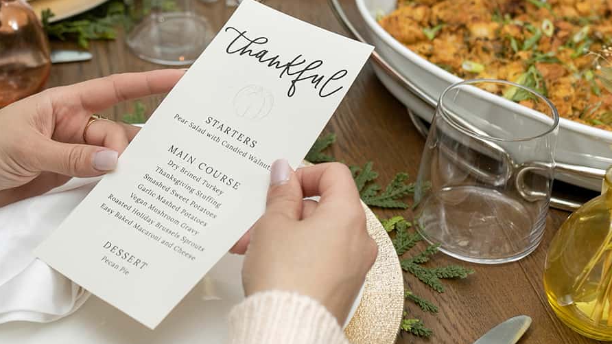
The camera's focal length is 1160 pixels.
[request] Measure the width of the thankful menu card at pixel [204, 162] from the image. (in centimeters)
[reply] I'd estimate 9 cm.
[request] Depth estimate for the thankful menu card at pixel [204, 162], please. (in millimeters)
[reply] That's 728 mm.
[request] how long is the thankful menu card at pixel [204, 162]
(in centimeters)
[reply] It measures roughly 22 cm.
